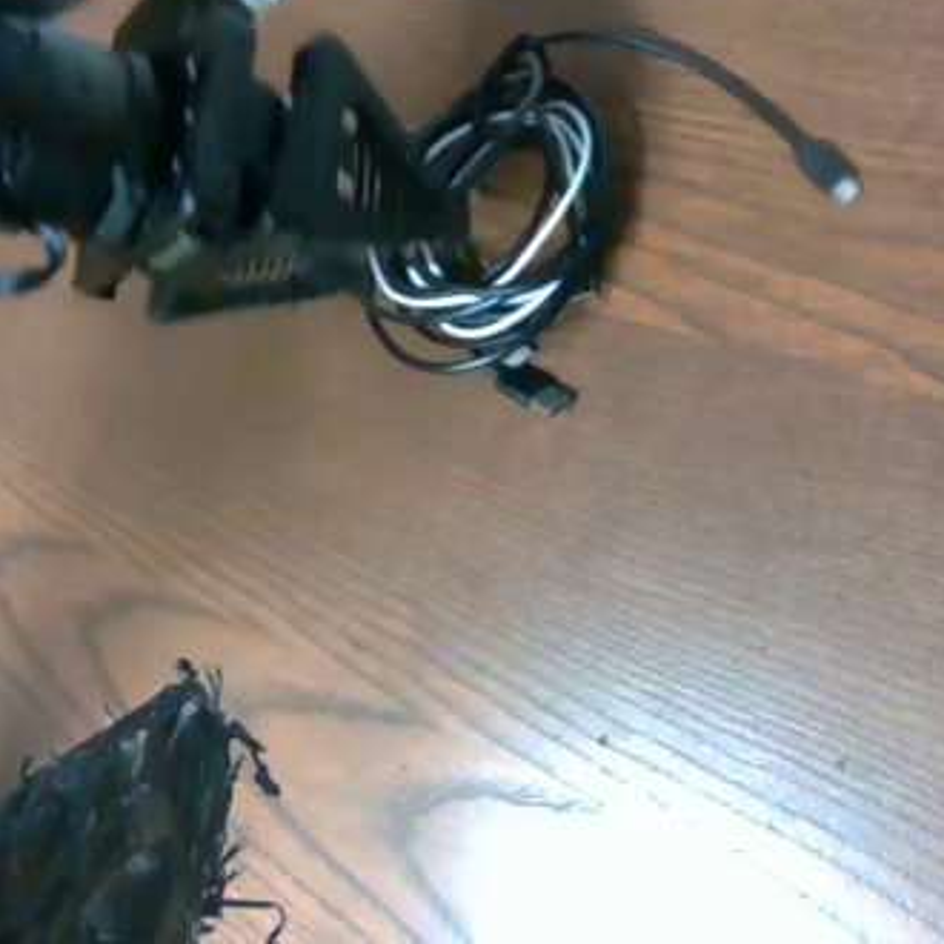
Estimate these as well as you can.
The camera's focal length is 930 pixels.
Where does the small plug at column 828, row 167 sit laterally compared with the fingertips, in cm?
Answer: right: 9.2 centimetres
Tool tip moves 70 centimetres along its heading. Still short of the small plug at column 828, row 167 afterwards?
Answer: nope
